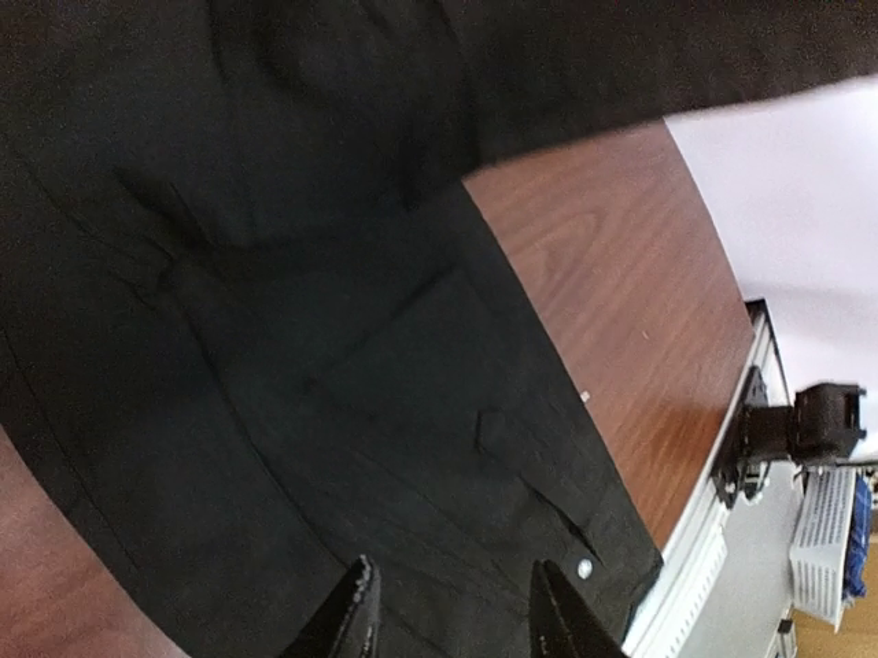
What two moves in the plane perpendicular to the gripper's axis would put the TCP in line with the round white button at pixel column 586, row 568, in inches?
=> You'd move 4 inches to the right and 7 inches down.
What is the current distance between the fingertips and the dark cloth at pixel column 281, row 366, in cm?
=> The gap is 13 centimeters.
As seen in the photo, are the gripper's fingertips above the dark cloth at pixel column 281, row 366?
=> No.
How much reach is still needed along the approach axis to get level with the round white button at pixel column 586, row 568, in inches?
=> It's 5 inches.
